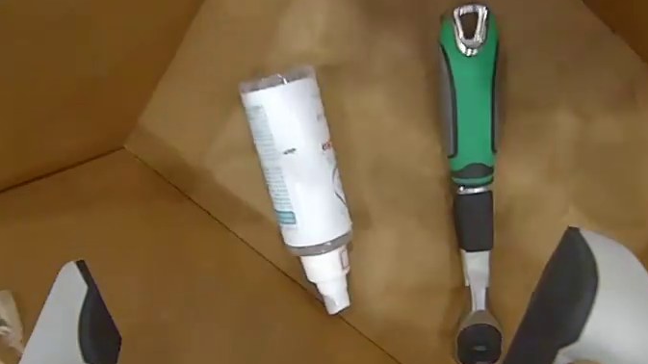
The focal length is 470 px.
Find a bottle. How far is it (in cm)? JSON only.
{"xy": [282, 107], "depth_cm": 22.9}
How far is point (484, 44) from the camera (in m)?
0.221
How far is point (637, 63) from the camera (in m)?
0.223
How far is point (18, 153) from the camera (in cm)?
20.2
